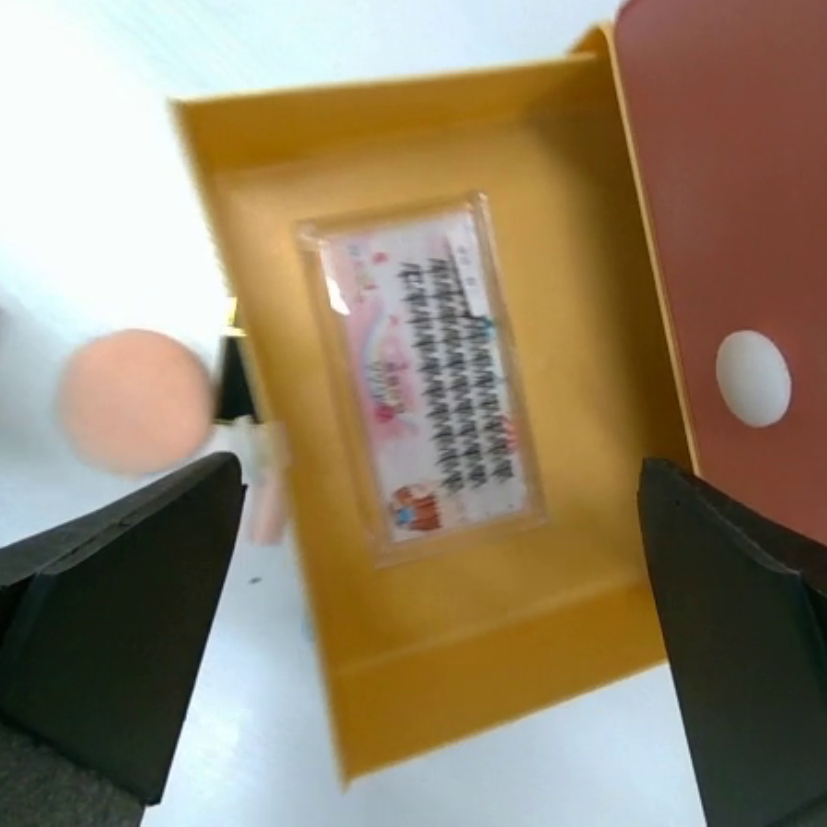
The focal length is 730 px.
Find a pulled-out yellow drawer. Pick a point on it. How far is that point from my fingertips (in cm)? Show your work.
Where the fingertips would meet: at (436, 472), depth ≈ 14.9 cm
Pulled-out yellow drawer: at (469, 682), depth ≈ 22.9 cm
Ahead = object depth - fingertip depth = 22.9 - 14.9 = 8.0 cm
Right of the fingertips ≈ 0.7 cm
Down from the fingertips ≈ 7.7 cm
Straight-line distance = √(ahead² + right² + down²) = √(8.0² + 0.7² + 7.7²) = 11.1 cm
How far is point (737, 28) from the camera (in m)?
0.142
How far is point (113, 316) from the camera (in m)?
0.290
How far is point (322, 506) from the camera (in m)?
0.242
